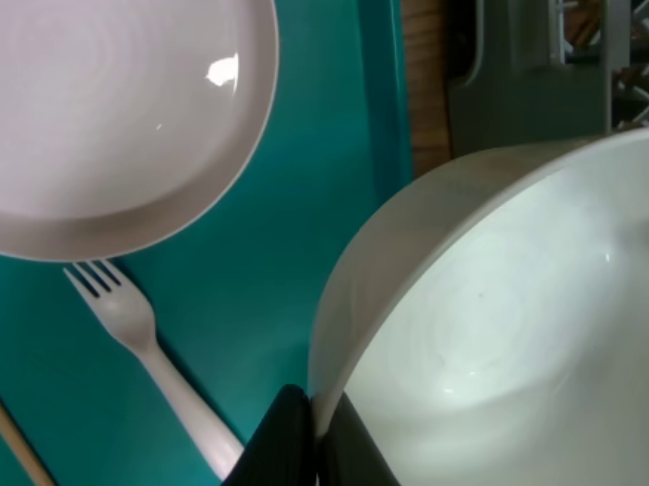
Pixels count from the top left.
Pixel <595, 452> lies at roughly 0.137 m from the camera.
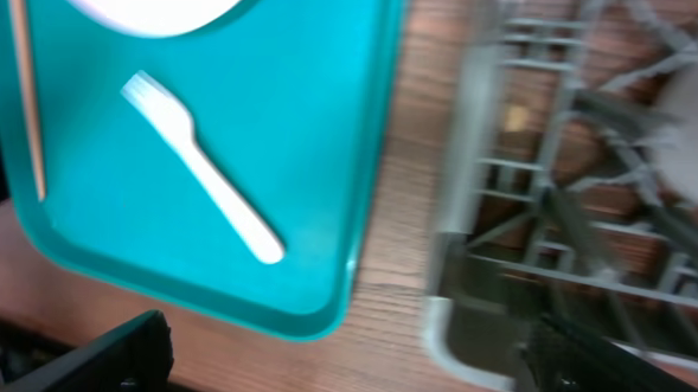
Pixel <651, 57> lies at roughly 0.188 m from the camera.
